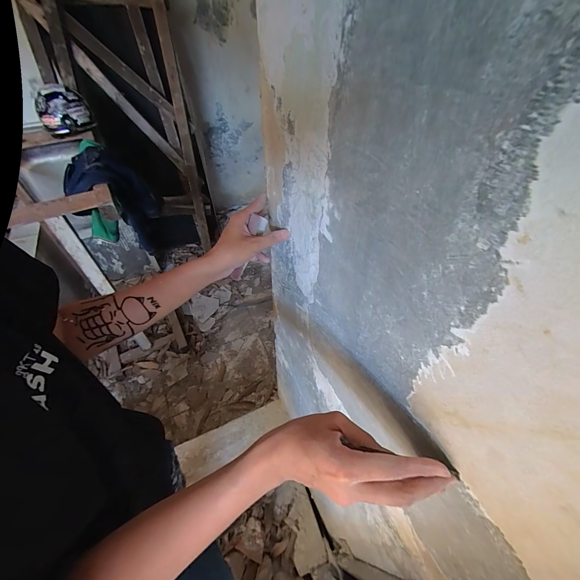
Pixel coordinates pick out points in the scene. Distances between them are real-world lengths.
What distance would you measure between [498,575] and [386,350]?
19.4 cm

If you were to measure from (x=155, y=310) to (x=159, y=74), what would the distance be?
1.967 meters

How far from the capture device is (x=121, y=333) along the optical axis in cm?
35.5

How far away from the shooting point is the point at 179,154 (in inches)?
73.78

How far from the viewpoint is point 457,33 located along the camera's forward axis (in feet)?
0.409

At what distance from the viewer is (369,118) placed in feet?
0.620

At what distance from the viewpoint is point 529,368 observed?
5.81 inches

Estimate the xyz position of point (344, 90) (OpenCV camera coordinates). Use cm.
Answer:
(3.9, -14.4, 20.2)

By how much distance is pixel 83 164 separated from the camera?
3.507 feet

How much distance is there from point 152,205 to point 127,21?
4.200 ft

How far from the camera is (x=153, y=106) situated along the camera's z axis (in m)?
1.790

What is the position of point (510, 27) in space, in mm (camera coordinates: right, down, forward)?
(84, -100, 107)

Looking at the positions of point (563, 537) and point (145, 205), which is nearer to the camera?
point (563, 537)

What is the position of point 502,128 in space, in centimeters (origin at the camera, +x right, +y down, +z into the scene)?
(9.2, -7.0, 12.1)

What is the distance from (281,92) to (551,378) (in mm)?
313

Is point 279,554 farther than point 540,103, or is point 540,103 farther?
point 279,554

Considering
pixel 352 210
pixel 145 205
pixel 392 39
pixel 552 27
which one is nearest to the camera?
pixel 552 27

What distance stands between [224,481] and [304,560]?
3.419 ft

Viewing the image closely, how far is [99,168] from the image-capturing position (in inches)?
41.25

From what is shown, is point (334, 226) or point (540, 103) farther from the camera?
point (334, 226)

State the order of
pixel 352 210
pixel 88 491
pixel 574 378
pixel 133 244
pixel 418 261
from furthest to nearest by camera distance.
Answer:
pixel 133 244 > pixel 88 491 > pixel 352 210 > pixel 418 261 > pixel 574 378

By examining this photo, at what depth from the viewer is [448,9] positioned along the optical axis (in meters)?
0.123

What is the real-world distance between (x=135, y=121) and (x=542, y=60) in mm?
2180
